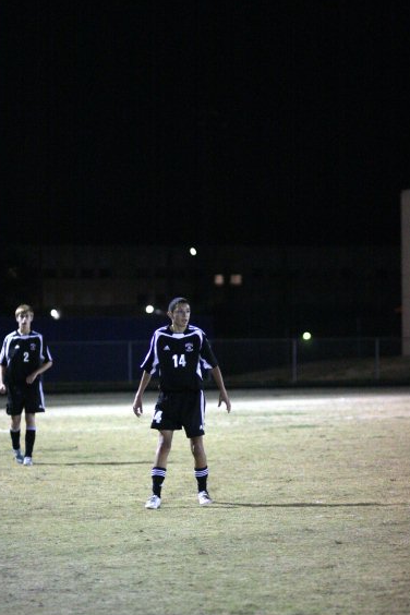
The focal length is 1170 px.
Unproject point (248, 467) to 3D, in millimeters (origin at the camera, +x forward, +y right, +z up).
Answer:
(16136, 592, -2198)

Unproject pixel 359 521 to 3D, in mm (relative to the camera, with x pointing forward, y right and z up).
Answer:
(11129, 1463, -2031)

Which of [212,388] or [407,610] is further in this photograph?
[212,388]

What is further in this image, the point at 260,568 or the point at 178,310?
the point at 178,310

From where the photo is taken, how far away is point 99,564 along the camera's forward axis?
9191 millimetres

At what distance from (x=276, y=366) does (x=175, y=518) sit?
36740 millimetres

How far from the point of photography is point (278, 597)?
26.0 feet

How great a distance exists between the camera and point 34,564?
30.3ft

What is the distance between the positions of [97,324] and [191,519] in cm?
3677

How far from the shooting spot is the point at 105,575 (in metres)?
8.75

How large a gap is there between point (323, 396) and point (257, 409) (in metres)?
6.43

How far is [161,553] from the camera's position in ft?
31.6

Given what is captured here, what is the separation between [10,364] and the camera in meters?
16.8

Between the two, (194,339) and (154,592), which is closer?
(154,592)

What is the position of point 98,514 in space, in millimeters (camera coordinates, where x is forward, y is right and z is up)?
(11832, -1072, -2084)

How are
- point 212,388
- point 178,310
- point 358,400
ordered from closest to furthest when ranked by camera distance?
point 178,310
point 358,400
point 212,388

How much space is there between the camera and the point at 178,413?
12324mm

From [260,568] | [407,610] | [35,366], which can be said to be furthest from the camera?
[35,366]

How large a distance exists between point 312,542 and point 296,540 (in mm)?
167

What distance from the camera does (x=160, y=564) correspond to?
9154 mm

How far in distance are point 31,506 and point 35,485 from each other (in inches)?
71.9

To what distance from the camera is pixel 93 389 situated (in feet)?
133

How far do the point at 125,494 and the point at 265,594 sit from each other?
5.46 metres
